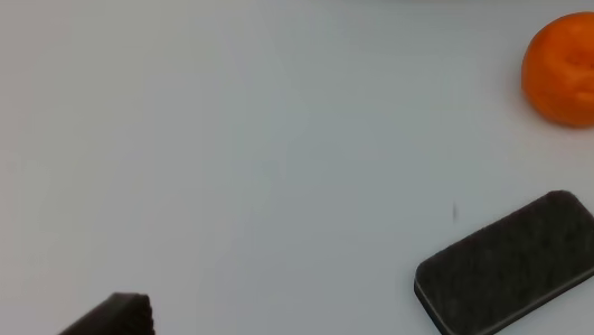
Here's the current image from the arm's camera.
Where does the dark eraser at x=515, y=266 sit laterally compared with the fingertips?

right 3.2 inches

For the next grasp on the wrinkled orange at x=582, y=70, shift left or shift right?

right

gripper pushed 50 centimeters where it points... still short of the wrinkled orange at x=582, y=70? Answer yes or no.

no

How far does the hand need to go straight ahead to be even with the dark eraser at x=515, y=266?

8.7 inches

